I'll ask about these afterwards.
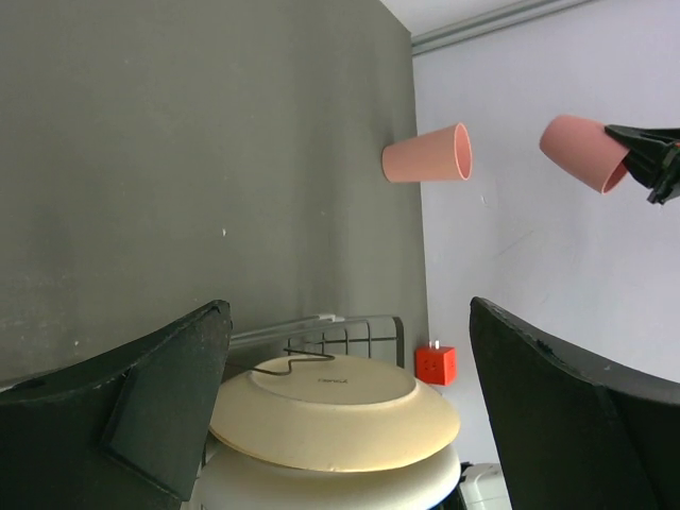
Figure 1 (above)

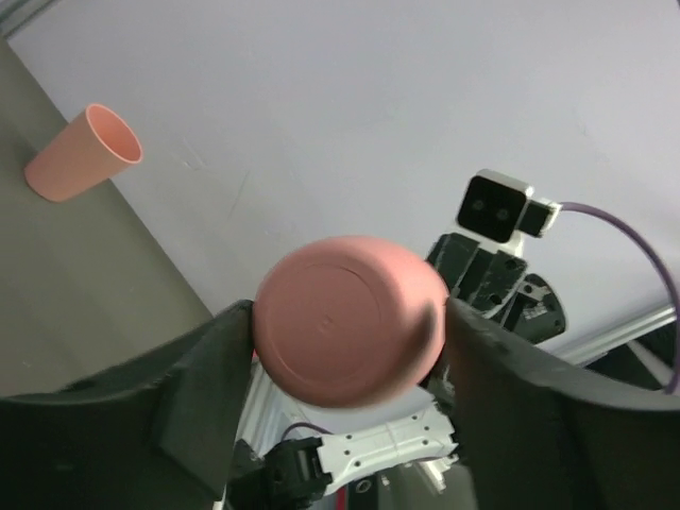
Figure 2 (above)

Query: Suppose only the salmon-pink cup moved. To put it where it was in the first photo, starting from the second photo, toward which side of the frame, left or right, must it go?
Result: right
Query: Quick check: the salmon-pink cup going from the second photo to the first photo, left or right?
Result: right
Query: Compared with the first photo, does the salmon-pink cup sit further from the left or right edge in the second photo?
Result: right
